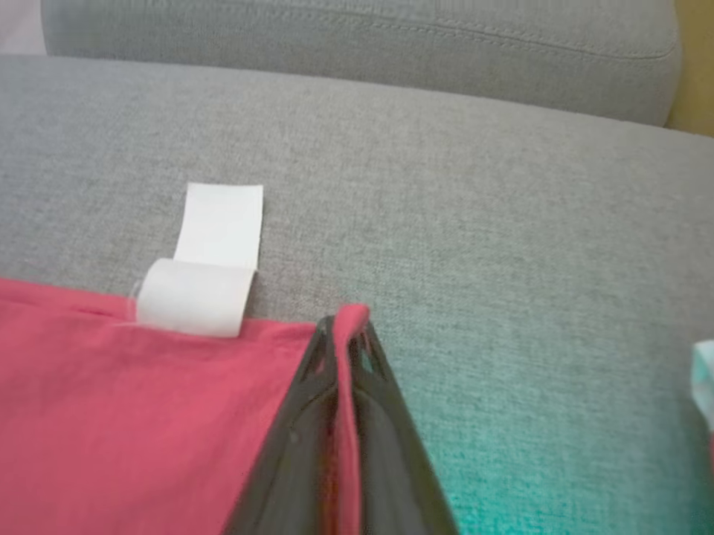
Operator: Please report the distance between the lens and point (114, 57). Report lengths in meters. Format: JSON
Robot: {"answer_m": 0.289}
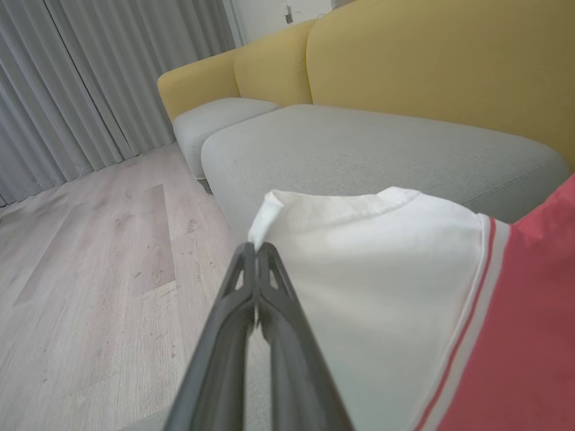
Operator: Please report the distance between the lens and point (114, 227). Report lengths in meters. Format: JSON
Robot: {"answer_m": 1.539}
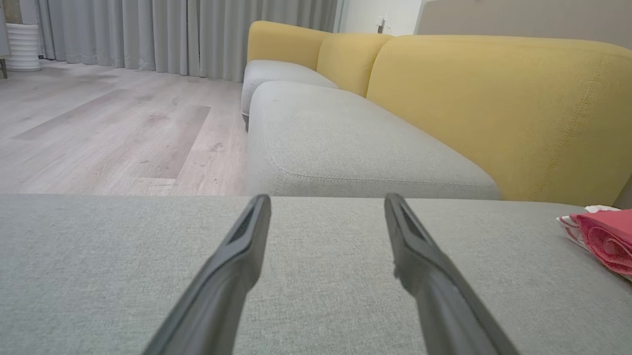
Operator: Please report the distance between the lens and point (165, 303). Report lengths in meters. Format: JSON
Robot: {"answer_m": 0.191}
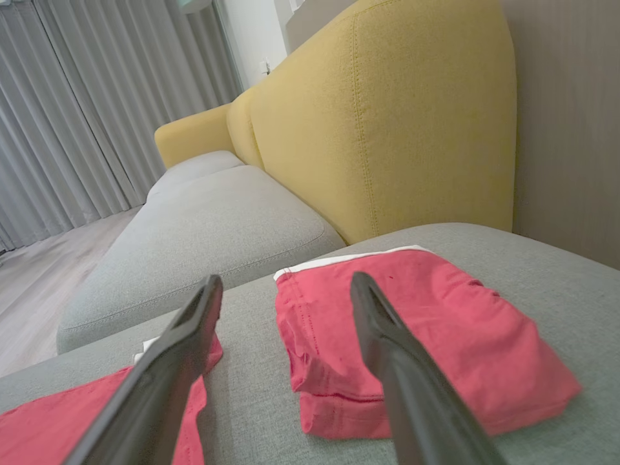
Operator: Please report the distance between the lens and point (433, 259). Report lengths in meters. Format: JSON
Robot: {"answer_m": 0.292}
